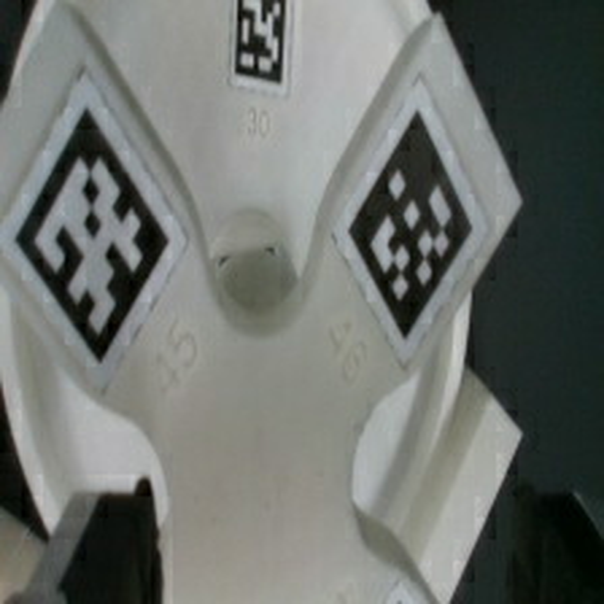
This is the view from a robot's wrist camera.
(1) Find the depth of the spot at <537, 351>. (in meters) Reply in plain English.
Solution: From the viewpoint of this photo, the spot at <537, 351> is 0.227 m away.
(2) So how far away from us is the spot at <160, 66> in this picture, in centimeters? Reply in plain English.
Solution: Relative to the camera, the spot at <160, 66> sits at a depth of 17.8 cm.
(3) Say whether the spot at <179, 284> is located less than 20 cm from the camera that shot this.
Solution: Yes
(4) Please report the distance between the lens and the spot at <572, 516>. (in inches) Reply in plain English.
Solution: Measured from the camera, the spot at <572, 516> is 2.9 in away.
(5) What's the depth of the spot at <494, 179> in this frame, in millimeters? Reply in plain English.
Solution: Along the camera's viewing axis, the spot at <494, 179> is 93 mm out.
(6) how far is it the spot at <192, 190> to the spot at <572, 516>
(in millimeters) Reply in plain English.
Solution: A straight line from the spot at <192, 190> to the spot at <572, 516> would be 155 mm long.
